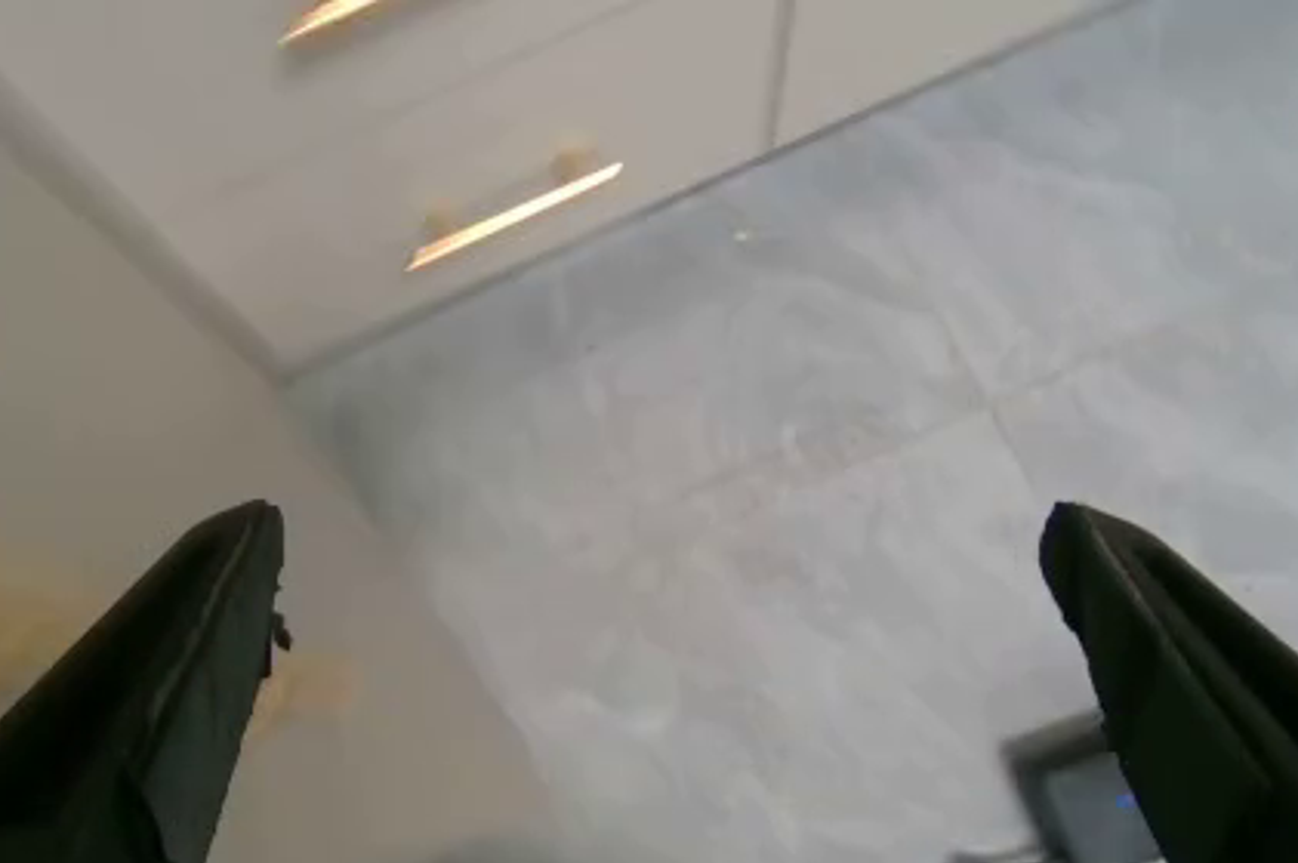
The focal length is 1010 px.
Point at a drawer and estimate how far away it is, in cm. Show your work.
Pixel: (642, 90)
Edge pixels: (227, 297), (767, 48)
Apparent size = sqrt((767 - 227)^2 + (297 - 48)^2) = 595 px
Physical size: about 41.4 cm
Distance from the camera = focal length * physical size / apparent size = 1010 * 41.4 / 595 = 70.3 cm
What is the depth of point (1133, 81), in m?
0.894
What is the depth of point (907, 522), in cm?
82.4
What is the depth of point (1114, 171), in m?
0.880
